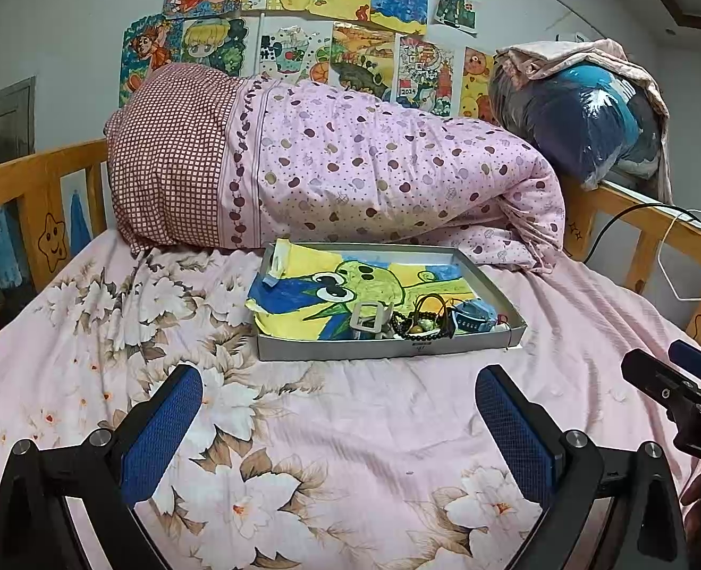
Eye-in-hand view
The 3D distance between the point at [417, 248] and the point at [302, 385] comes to 36 centimeters.
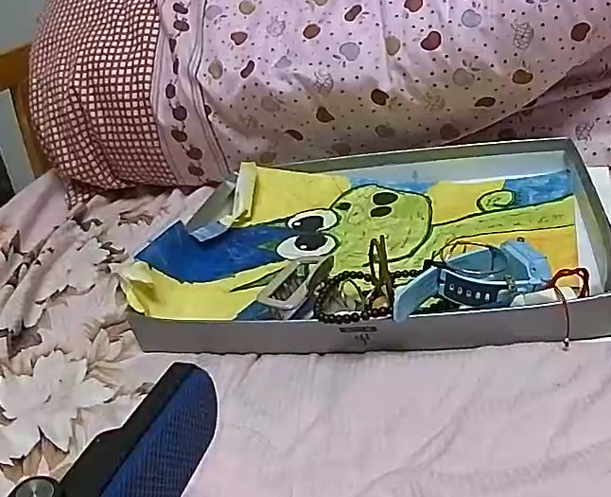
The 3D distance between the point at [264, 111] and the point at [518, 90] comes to 25 centimeters.
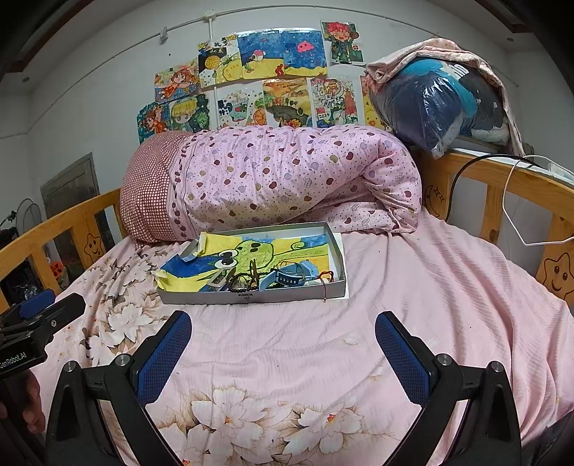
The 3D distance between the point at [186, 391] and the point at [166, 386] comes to 3 centimeters.
